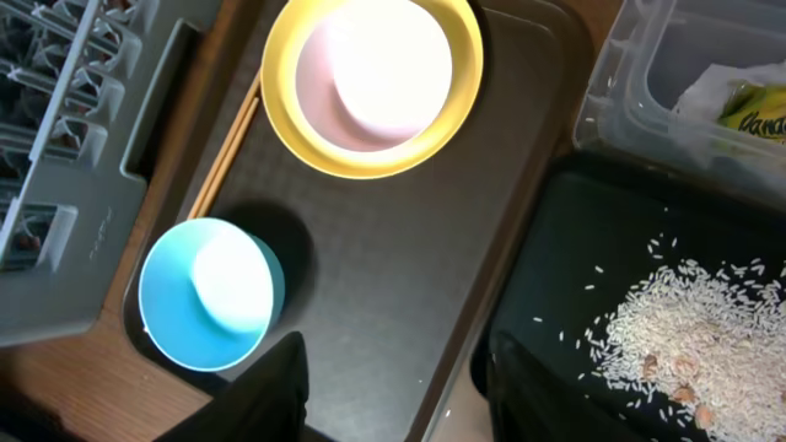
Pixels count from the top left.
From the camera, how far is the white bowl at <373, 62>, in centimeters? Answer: Approximately 33.2 centimeters.
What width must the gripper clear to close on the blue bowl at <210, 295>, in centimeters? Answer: It measures about 11.6 centimeters.
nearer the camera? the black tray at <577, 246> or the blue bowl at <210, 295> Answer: Should be the black tray.
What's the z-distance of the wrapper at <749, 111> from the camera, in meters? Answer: It's 0.243 meters away.
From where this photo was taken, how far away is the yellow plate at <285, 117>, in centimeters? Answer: Somewhere near 33.9 centimeters.
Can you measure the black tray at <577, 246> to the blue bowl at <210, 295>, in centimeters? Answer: Straight line: 31.6 centimeters.
